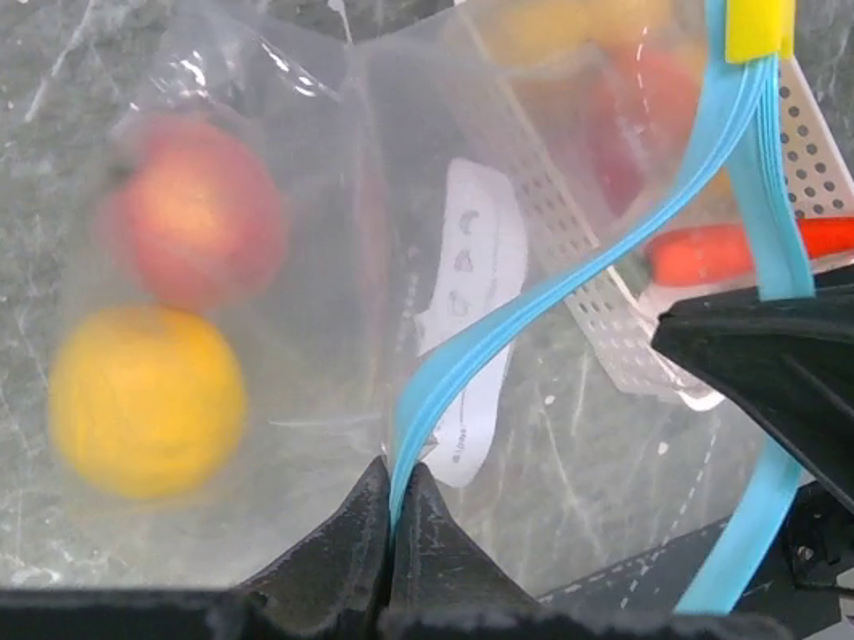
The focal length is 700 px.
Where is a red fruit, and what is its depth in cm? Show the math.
Location: (195, 209)
Opposite edges: (161, 301), (241, 141)
Size in pixels = √((241 - 161)² + (301 - 141)²) = 179 px
Physical size ≈ 10.7 cm
Distance from the camera = focal length · physical size / size in pixels = 700 · 10.7 / 179 = 41.8 cm
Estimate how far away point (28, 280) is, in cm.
37.6
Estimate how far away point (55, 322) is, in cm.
38.2
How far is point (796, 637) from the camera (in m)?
0.582
